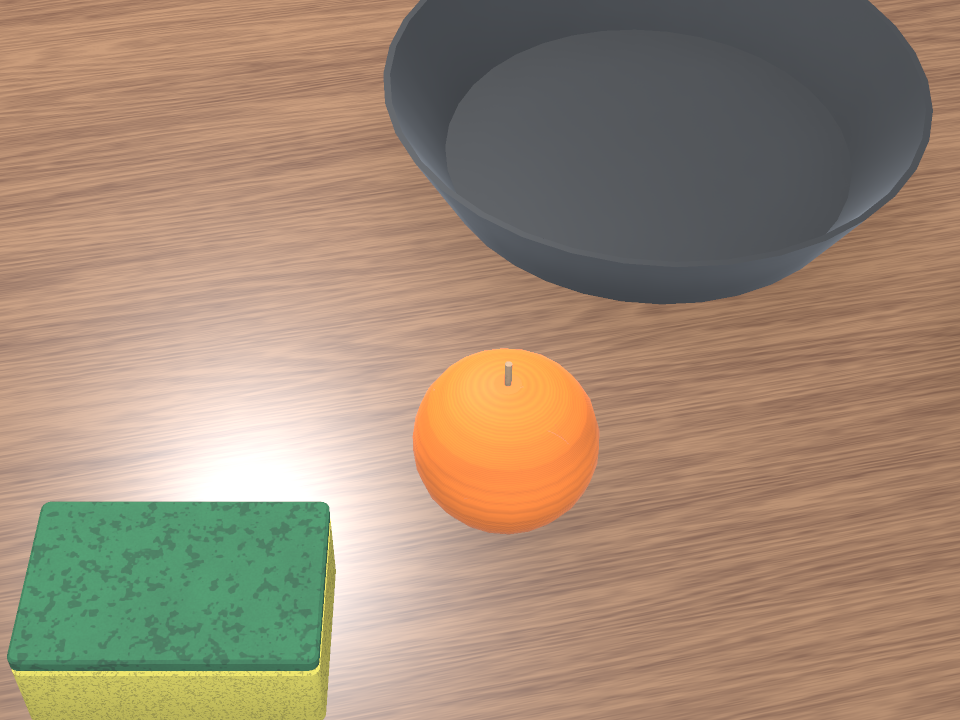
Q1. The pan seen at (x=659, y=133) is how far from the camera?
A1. 0.712 meters.

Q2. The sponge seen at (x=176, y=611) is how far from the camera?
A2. 0.491 meters.

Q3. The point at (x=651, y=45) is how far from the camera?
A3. 0.758 meters.

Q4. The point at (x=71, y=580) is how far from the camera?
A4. 0.499 meters.

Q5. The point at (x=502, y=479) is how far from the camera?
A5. 0.520 meters.

